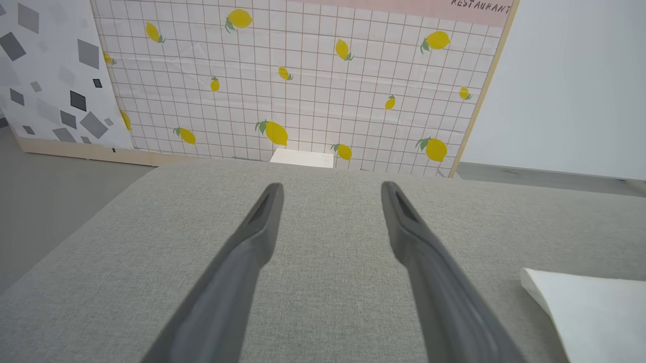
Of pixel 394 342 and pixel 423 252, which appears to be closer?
pixel 423 252

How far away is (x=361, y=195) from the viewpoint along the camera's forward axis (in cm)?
35.7

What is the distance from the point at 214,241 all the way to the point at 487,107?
1.138 meters

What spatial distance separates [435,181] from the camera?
0.408 m

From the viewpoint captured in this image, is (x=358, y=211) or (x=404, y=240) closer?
(x=404, y=240)

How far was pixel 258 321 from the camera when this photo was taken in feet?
0.652

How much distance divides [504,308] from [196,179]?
409mm

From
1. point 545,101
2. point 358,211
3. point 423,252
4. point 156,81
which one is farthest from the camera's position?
point 545,101

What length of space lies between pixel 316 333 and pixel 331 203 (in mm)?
169

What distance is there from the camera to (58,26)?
744 millimetres

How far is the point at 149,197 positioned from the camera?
33.6cm

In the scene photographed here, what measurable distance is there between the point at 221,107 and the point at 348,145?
47.7 cm

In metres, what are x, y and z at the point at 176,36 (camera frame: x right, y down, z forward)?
(-0.455, -0.429, 0.756)

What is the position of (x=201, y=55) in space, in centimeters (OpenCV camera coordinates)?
(-38.8, -38.0, 78.5)

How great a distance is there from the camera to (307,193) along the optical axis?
0.355m

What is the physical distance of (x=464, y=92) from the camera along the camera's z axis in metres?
0.806

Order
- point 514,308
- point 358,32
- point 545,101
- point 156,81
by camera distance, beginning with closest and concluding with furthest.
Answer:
point 514,308, point 358,32, point 156,81, point 545,101

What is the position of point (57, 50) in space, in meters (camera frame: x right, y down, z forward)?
(-0.896, -0.416, 0.782)

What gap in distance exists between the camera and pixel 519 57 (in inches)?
35.52

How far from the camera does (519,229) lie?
1.013 feet

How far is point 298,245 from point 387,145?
2.386 ft

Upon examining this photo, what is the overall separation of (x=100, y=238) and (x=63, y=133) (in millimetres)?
1087

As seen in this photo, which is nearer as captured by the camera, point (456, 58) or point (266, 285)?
point (266, 285)
